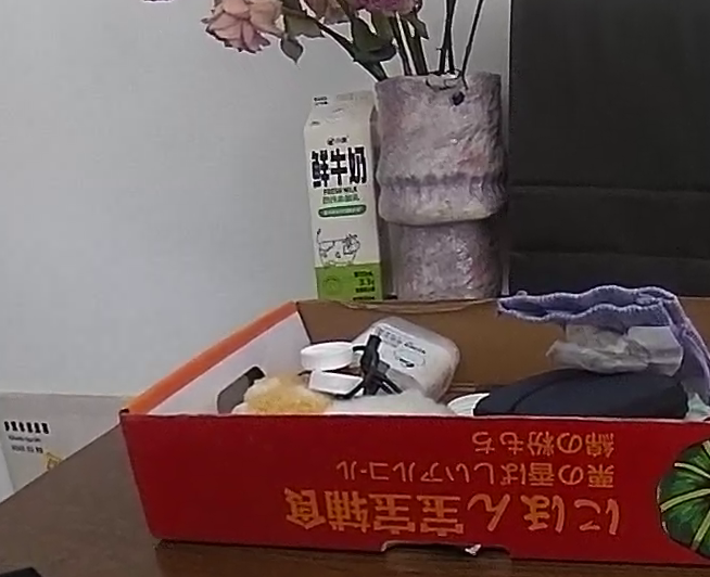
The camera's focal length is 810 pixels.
how far away is the spot at (x=490, y=305) from the camera in this shot
a: 18.0 cm
b: 31.7 cm
c: 55.6 cm
c

Estimate the distance that separates the box @ (x=481, y=500) and the spot at (x=507, y=194).
a: 52.5 cm
b: 93.2 cm
a

Is it the spot at (x=507, y=194) or the box @ (x=481, y=500) that's closer to the camera?
a: the box @ (x=481, y=500)
b: the spot at (x=507, y=194)
a

Please tell me the depth of the spot at (x=219, y=318) as seen from the camera.
a: 110.0 cm
b: 55.1 cm
a

Depth reading at the spot at (x=686, y=264)?
a: 14.8 cm
b: 32.1 cm
c: 6.8 cm
d: 69.9 cm
d

At what distance from the camera does the spot at (x=295, y=135) appear?
a: 201.7 cm
b: 48.7 cm
c: 99.1 cm
c

